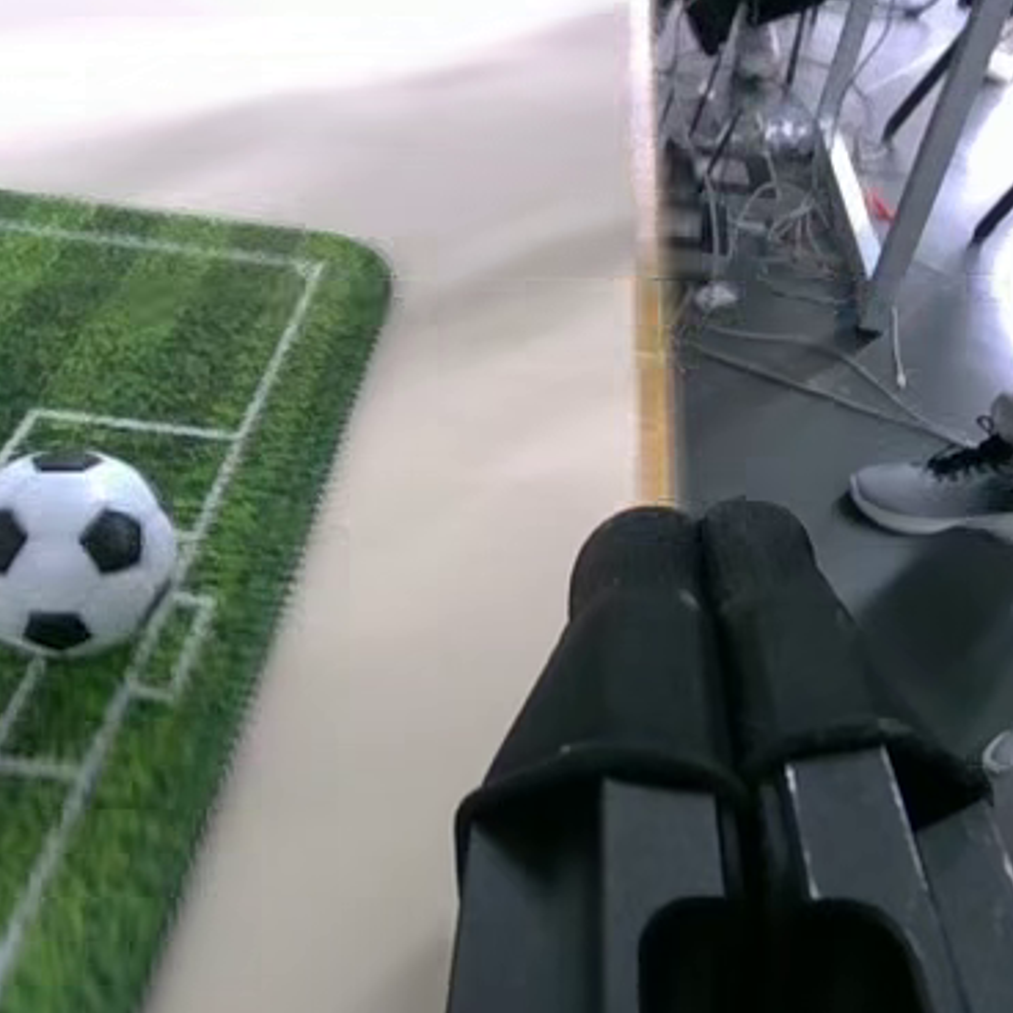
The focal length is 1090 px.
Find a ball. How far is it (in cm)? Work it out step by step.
Position in the image: (59, 551)
Opposite edges: (17, 458), (111, 645)
Apparent size = sqrt((111 - 17)**2 + (645 - 458)**2) = 209 px
True size ~ 2.4 cm
Depth = focal length * true size / apparent size = 1090 * 2.4 / 209 = 12.5 cm
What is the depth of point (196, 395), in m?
0.169
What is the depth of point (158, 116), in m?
0.242
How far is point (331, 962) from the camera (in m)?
0.107
